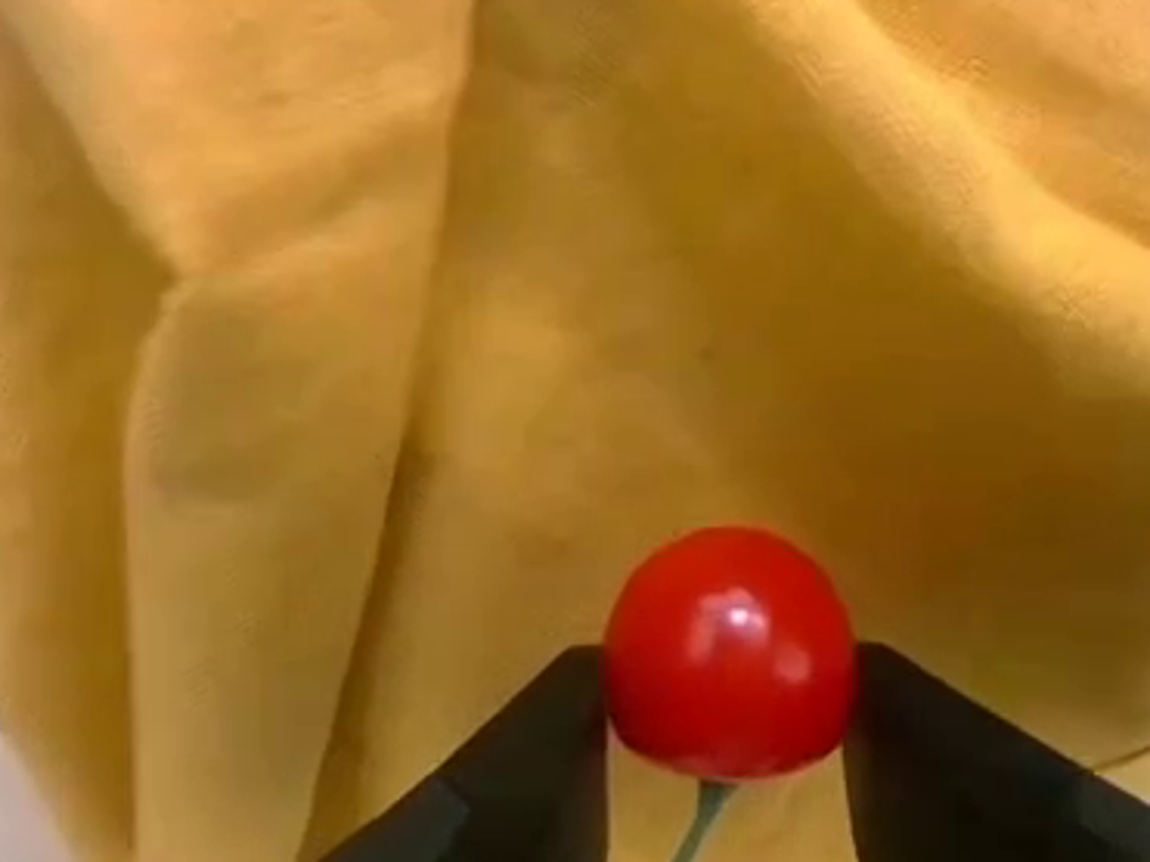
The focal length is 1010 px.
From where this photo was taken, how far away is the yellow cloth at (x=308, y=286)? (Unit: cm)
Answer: 7.1
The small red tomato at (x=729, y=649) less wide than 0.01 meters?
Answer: No.
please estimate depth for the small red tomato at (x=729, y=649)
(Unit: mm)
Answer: 93
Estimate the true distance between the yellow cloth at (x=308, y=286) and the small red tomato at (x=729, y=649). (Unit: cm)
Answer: 4.8
